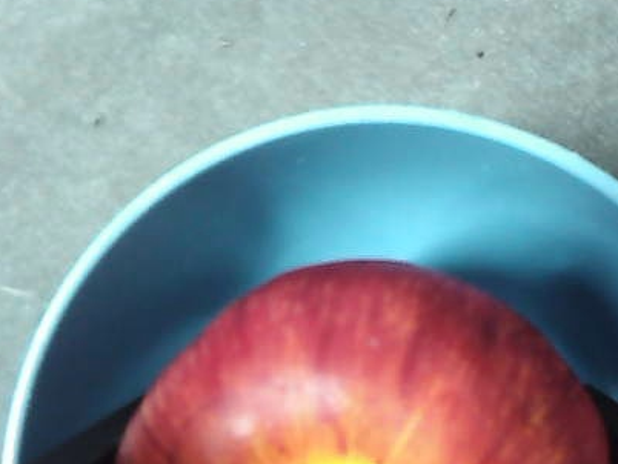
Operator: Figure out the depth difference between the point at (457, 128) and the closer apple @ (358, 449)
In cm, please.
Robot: 2.8 cm
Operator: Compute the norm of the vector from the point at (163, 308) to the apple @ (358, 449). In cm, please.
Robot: 6.7 cm
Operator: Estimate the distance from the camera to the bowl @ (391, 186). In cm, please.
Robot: 12.8 cm
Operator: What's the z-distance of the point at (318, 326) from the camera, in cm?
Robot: 8.3 cm
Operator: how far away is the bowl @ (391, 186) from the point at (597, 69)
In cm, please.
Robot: 6.5 cm
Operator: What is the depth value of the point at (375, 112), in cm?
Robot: 11.0 cm
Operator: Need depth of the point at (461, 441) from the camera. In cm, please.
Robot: 7.6 cm
